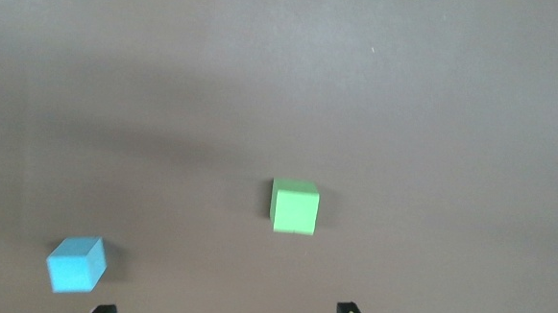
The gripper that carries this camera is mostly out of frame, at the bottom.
Query: Can you see if the green cube is left of the fingertips?
Result: No.
Query: Please estimate how far the green cube lies ahead of the gripper tips along its pointing axis. Give it in centimetres.
Result: 35.4 cm.
